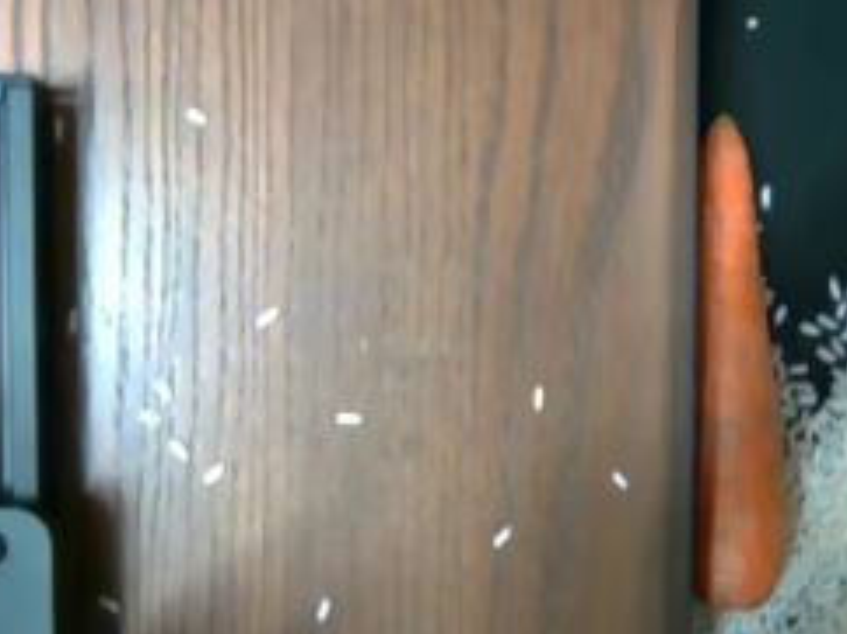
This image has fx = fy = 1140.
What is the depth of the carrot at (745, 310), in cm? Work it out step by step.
Real span ≈ 12.9 cm
Endpoints: (745, 141), (745, 607)
Span in the image = 607 - 141 = 466 px
Depth = focal length × real span / span in the image = 1140 × 12.9 / 466 = 31.6 cm
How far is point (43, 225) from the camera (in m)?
0.28
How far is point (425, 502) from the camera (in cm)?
32.0
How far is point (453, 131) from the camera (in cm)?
31.2
